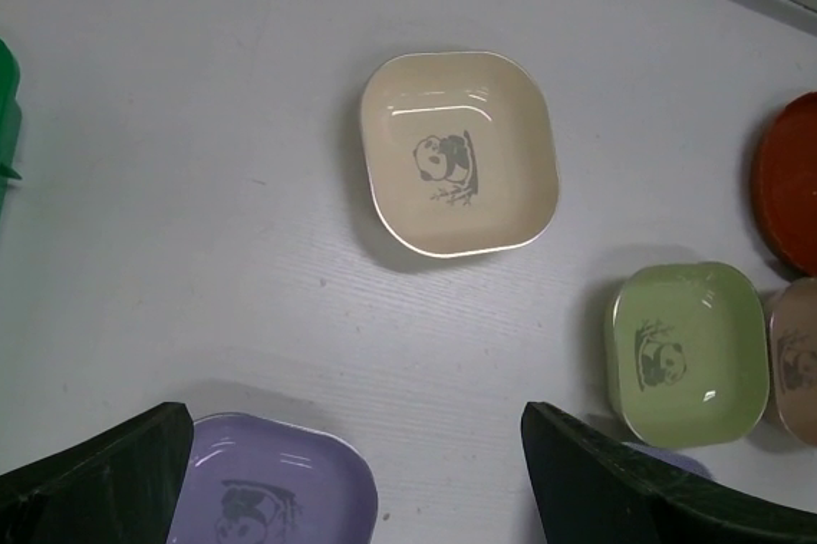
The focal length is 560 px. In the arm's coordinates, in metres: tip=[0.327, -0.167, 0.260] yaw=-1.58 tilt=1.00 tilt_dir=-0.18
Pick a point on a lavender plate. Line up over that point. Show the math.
Lavender plate: at (277, 505)
Going straight down, the gripper lands at: (276, 405)
Error right in the picture: about 0.002 m
Error up in the picture: about -0.068 m
Picture right, in the arm's axes = (cos(yaw), sin(yaw)) = (cos(-1.58), sin(-1.58)) = (-0.009, -1.000)
Picture up, in the arm's axes = (-sin(yaw), cos(yaw)) = (1.000, -0.009)
Move = error right * picture right + error up * picture up = 0.002 * (-0.009, -1.000) + (-0.068) * (1.000, -0.009) = (-0.068, -0.001) m
Goal = tip + move = (0.327, -0.167) + (-0.068, -0.001) = (0.259, -0.168) m
Length of the move = sqrt((-0.068)^2 + (-0.001)^2) = 0.068 m
Lined up before the move (within 0.02 m)? 0.068 >= 0.02, so no
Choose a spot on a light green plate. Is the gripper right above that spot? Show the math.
Light green plate: at (685, 340)
Going straight down, the gripper lands at: (276, 405)
Error right in the picture: about 0.338 m
Error up in the picture: about 0.050 m
Picture right, in the arm's axes = (cos(yaw), sin(yaw)) = (cos(-1.58), sin(-1.58)) = (-0.009, -1.000)
Picture up, in the arm's axes = (-sin(yaw), cos(yaw)) = (1.000, -0.009)
Move = error right * picture right + error up * picture up = 0.338 * (-0.009, -1.000) + 0.050 * (1.000, -0.009) = (0.047, -0.338) m
Goal = tip + move = (0.327, -0.167) + (0.047, -0.338) = (0.374, -0.505) m
Length of the move = sqrt(0.047^2 + (-0.338)^2) = 0.341 m
Lined up (within 0.02 m)? 0.341 >= 0.02, so no
